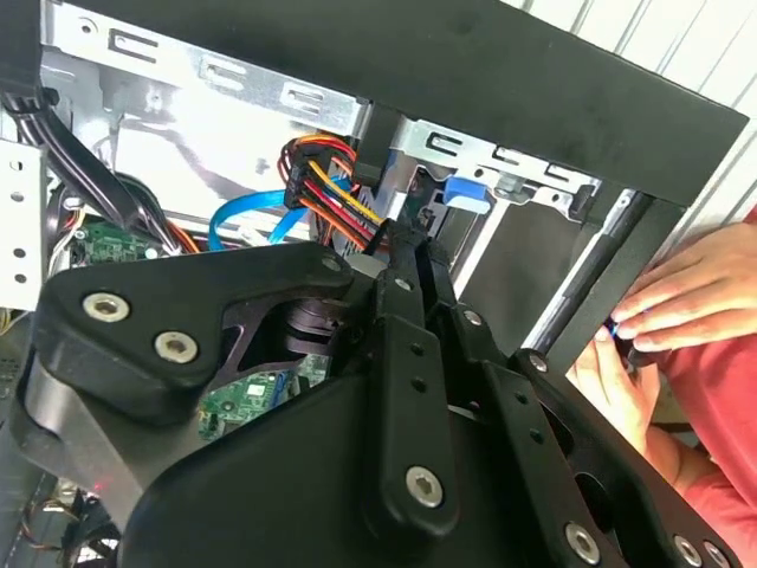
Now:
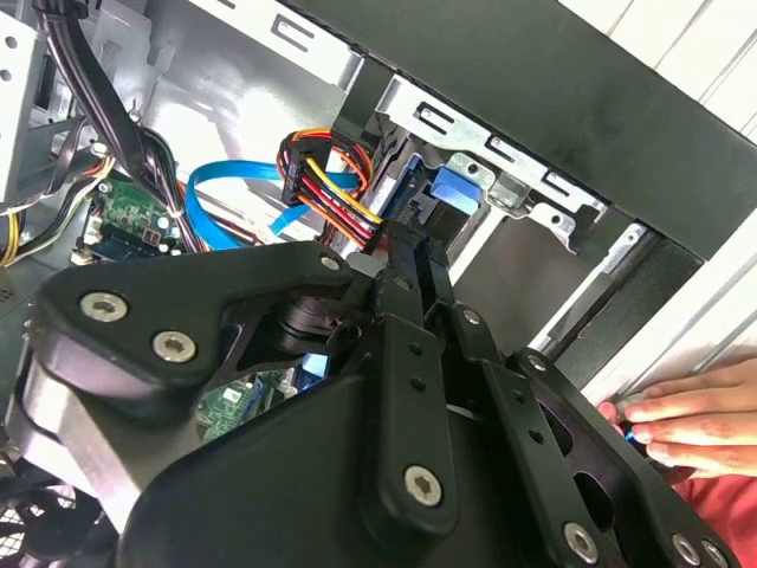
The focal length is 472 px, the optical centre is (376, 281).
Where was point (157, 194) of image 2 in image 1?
[150, 236]
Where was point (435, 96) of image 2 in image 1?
[443, 125]
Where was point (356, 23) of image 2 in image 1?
[364, 79]
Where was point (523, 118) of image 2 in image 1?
[525, 129]
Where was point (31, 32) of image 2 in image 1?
[34, 152]
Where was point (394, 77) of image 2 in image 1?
[403, 117]
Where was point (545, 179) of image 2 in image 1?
[547, 171]
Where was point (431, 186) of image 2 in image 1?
[442, 195]
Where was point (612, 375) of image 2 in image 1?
hidden
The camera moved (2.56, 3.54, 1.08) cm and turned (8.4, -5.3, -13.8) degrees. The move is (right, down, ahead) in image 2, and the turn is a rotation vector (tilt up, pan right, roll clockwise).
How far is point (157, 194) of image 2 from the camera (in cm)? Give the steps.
In image 1: (150, 236)
Lens distortion: small
Without the rotation = (150, 236) rotated by (-8.4, 5.3, 13.8) degrees = (211, 260)
Disparity in y = 260 - 194 = 66 px
Pixels from centre = 260 - 281 = -21 px
Depth = (focal length · move down - pixels from centre · move ahead) / disparity = (472 · 3.54 - (-21) · 1.08) / 66 = (1670.88 - (-22.68)) / 66 = 1693.56 / 66 = 25.7 cm
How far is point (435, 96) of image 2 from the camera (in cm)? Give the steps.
In image 1: (443, 125)
Lens distortion: small
Without the rotation = (443, 125) rotated by (-8.4, 5.3, 13.8) degrees = (512, 221)
Disparity in y = 221 - 96 = 125 px
Pixels from centre = 221 - 281 = -60 px
Depth = (focal length · move down - pixels from centre · move ahead) / disparity = (472 · 3.54 - (-60) · 1.08) / 125 = (1670.88 - (-64.8)) / 125 = 1735.68 / 125 = 13.9 cm
